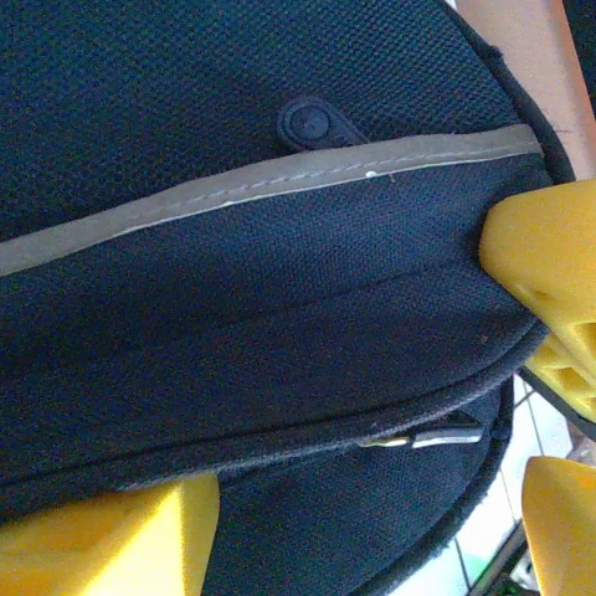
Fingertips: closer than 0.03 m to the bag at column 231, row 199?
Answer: no
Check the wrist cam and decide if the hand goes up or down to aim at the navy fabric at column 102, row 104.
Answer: up
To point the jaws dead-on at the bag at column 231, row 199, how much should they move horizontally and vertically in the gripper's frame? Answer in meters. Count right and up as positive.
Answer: [-0.024, 0.050]
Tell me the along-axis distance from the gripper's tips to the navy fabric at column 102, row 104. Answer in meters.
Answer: 0.023
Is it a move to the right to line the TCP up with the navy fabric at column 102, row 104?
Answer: no
